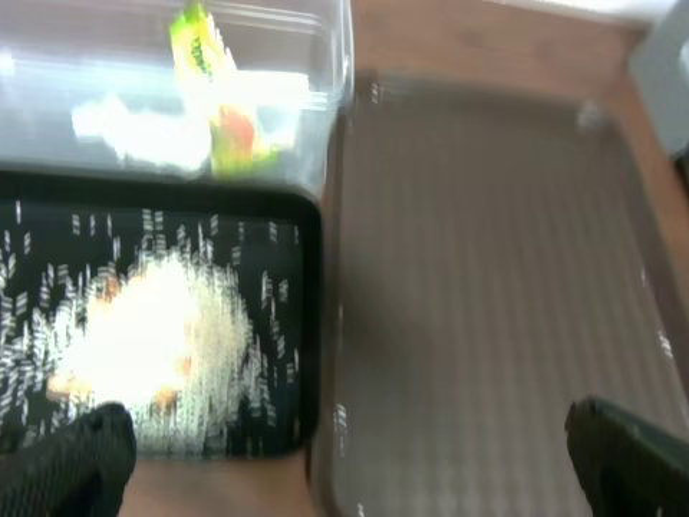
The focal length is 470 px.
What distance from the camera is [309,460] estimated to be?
0.291m

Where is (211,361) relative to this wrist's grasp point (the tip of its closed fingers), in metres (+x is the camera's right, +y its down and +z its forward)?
(-0.088, 0.034, 0.213)

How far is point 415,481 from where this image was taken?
0.967 feet

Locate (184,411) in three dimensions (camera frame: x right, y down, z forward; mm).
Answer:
(-101, 96, 292)

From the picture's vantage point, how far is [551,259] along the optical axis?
1.292ft

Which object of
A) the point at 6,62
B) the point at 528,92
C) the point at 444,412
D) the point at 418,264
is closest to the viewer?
the point at 444,412

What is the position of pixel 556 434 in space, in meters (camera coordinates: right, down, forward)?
(0.148, 0.123, 0.323)

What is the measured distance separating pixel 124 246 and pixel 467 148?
30.8 centimetres

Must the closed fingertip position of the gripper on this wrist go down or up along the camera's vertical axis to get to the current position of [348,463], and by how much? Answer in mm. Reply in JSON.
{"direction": "down", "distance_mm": 96}

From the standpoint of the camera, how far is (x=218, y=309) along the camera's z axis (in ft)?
1.069

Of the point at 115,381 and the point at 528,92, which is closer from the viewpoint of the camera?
the point at 115,381

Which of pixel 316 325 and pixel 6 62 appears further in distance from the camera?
pixel 6 62

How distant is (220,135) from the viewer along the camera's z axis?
344 mm

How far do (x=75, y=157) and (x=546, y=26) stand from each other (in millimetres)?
532

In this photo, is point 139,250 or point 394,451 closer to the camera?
point 394,451

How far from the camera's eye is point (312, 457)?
0.291 metres

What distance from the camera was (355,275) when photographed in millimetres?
357

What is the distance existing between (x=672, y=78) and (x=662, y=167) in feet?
0.317

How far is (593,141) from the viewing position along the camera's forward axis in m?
0.472

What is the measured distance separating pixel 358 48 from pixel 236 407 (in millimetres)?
373

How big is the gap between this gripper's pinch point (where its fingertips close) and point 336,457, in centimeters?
21.9

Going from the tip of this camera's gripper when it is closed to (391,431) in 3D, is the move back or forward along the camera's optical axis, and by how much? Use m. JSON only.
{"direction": "forward", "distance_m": 0.212}

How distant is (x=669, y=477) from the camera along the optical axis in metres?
0.066

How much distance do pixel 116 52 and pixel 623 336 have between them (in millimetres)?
496

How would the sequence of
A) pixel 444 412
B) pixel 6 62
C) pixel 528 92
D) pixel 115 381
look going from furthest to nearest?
1. pixel 528 92
2. pixel 6 62
3. pixel 444 412
4. pixel 115 381

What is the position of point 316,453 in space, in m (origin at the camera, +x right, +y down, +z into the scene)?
(-0.018, 0.122, 0.292)

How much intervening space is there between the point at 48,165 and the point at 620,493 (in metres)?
0.369
